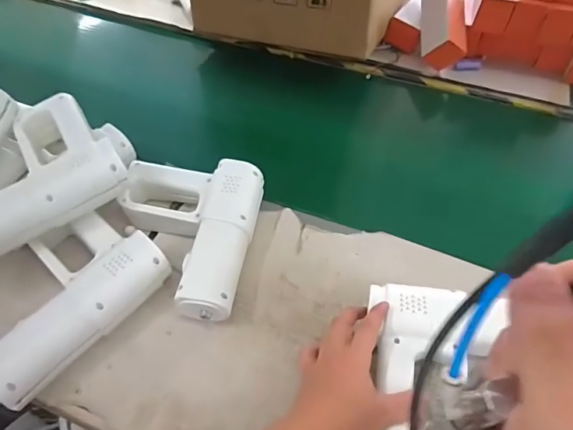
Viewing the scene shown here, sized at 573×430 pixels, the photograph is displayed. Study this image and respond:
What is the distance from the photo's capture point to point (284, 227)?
0.595 m

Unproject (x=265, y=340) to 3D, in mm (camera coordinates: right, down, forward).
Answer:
(-24, 142, 501)

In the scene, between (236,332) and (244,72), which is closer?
(236,332)

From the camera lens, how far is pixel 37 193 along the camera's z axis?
50.7 centimetres

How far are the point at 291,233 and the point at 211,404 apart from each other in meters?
0.232

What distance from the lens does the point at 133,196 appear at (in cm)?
62.5

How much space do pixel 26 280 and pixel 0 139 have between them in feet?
0.616

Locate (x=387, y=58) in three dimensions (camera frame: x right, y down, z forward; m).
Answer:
(0.201, -0.312, 0.883)

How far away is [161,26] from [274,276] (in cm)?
76.3

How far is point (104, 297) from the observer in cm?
47.6

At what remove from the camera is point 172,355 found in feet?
1.591

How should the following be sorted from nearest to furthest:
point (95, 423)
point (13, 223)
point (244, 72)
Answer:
point (95, 423)
point (13, 223)
point (244, 72)

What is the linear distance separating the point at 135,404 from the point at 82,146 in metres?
0.313

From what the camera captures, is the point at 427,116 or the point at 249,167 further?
the point at 427,116

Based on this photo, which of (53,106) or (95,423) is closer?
(95,423)

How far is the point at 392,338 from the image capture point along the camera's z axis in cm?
45.4

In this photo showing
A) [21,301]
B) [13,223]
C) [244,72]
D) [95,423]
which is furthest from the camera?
[244,72]

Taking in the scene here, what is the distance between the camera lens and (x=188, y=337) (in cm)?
49.5

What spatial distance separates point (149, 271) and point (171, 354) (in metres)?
0.096

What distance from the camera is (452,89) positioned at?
0.840 m

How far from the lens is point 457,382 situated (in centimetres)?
16.7

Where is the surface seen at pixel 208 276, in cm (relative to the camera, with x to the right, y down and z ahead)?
(-9.0, 7.0, 50.7)

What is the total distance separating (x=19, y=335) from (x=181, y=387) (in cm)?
17.4
